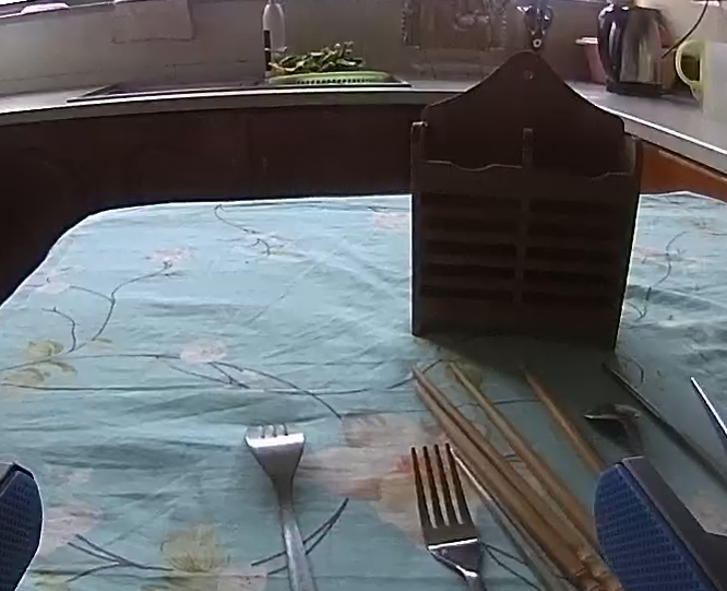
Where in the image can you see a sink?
(185, 89)

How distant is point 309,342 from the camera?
44.2cm

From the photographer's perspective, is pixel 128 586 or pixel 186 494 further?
pixel 186 494

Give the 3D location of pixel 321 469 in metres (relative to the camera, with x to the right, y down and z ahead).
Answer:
(-0.019, 0.082, 0.318)

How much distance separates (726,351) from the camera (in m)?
0.419

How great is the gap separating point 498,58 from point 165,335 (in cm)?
158.9

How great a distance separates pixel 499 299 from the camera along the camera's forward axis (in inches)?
17.18

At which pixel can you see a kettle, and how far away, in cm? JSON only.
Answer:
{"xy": [633, 49], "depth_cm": 154.8}

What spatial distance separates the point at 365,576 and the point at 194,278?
352mm

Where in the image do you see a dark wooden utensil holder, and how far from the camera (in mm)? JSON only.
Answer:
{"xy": [519, 224], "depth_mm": 416}

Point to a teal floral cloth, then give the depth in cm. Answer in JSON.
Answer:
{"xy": [178, 311], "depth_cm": 48.9}

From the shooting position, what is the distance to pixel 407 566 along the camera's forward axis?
0.831 feet

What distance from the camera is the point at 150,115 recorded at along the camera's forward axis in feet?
4.470

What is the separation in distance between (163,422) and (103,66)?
5.691ft

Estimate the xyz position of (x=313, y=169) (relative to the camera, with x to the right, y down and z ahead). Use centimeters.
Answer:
(-10.4, -26.6, 144.7)

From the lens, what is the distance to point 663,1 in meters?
1.942

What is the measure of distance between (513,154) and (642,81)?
1361 millimetres

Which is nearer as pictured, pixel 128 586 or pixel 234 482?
pixel 128 586

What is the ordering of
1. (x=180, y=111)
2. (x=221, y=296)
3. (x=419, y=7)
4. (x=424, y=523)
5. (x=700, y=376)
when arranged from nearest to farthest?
(x=424, y=523) → (x=700, y=376) → (x=221, y=296) → (x=180, y=111) → (x=419, y=7)

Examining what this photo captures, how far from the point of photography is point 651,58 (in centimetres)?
155.8

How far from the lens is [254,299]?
509 millimetres
